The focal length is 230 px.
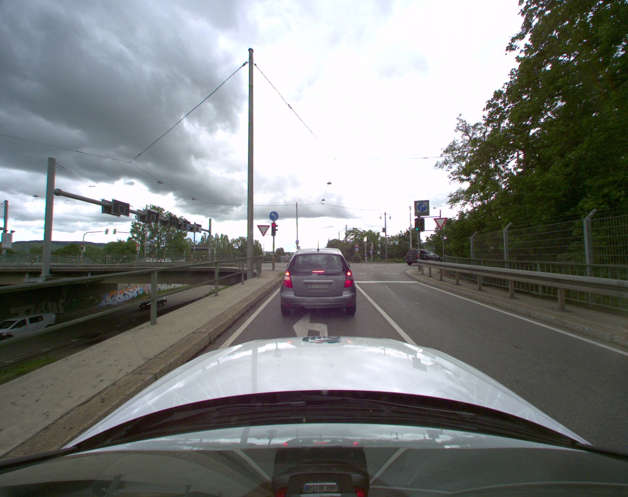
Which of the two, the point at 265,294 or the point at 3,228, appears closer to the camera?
the point at 265,294

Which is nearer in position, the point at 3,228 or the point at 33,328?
the point at 33,328

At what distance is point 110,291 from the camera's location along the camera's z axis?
1507 inches

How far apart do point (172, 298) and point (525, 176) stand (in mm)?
51938

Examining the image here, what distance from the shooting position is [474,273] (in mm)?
8002

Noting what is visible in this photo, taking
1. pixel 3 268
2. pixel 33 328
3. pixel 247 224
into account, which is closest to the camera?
pixel 247 224

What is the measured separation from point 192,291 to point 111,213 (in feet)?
119

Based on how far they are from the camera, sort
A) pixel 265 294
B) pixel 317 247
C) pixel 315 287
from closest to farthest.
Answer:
pixel 315 287, pixel 317 247, pixel 265 294

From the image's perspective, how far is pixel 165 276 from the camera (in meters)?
18.3

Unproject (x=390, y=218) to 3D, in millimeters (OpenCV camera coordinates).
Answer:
(9096, -3499, 29438)

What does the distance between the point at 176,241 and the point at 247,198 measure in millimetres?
76651

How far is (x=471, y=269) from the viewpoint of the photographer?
8254 millimetres

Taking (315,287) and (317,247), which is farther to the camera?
(317,247)

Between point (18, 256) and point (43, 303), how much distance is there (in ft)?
58.1

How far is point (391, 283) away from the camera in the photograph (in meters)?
10.6

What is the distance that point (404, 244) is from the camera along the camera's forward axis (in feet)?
160

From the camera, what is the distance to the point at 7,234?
38.8 m

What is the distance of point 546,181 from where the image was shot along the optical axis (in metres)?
8.72

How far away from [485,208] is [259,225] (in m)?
13.7

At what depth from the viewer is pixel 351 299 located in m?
5.16

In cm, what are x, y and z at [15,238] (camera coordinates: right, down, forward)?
(-5098, -140, 3956)

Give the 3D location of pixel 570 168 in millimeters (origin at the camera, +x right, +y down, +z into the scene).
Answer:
(8738, -2698, 8126)

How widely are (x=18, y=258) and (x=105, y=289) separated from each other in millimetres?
24318
